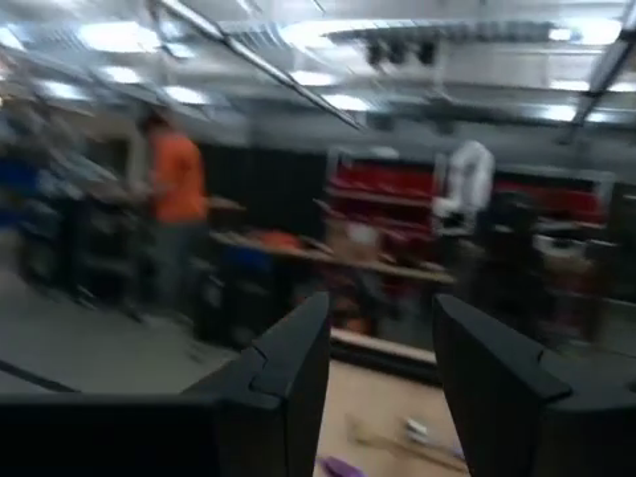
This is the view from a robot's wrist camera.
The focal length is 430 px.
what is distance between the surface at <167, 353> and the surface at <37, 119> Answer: About 3.20 meters
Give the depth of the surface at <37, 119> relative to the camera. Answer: About 4.64 meters
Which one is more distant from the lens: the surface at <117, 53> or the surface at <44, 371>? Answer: The surface at <117, 53>
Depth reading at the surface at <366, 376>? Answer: About 0.75 meters
